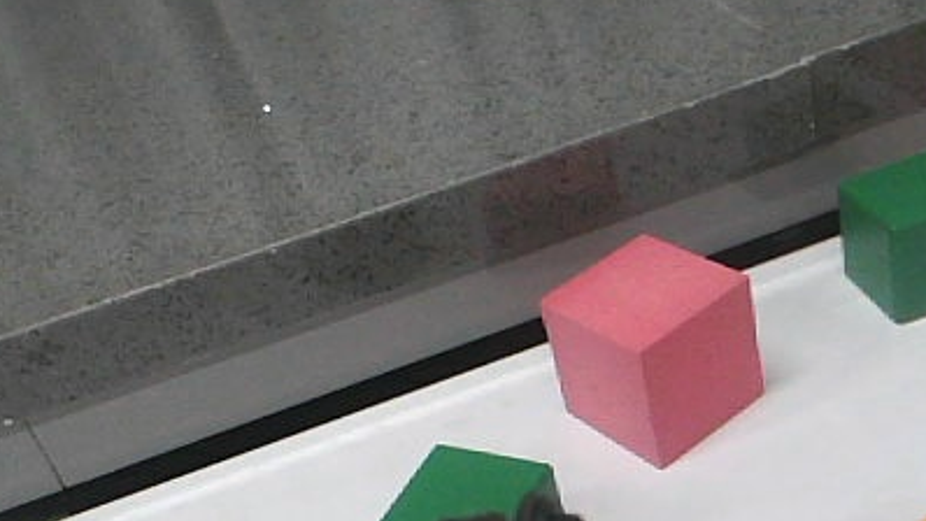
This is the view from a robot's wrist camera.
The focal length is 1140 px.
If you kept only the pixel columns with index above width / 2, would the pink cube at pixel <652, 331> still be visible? yes
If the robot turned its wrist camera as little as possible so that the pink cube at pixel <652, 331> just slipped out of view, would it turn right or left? left
